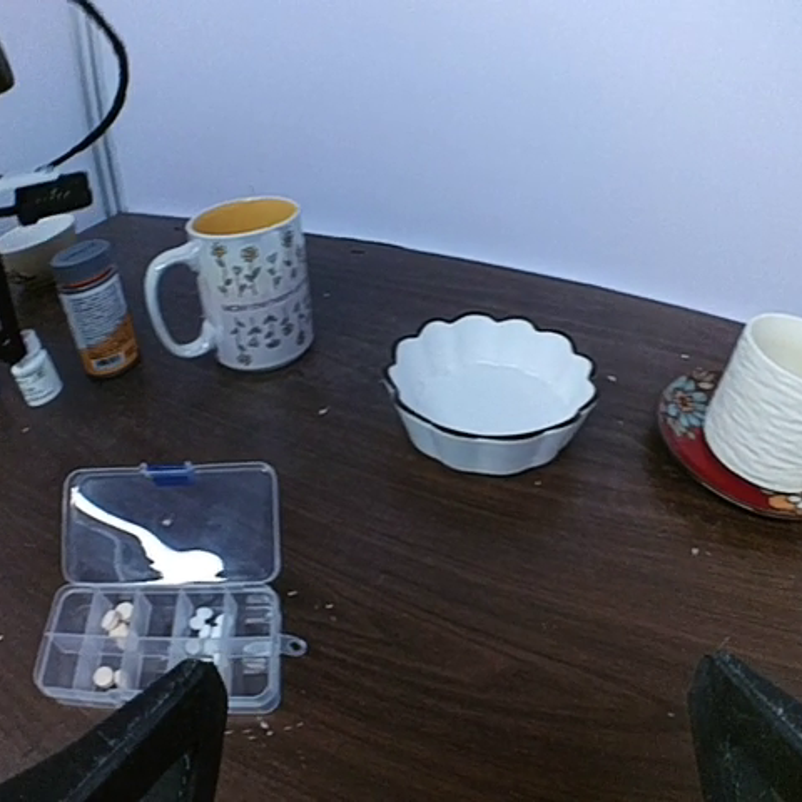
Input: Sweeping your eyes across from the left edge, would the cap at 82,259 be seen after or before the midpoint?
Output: Before.
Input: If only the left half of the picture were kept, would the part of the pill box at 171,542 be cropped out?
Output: No.
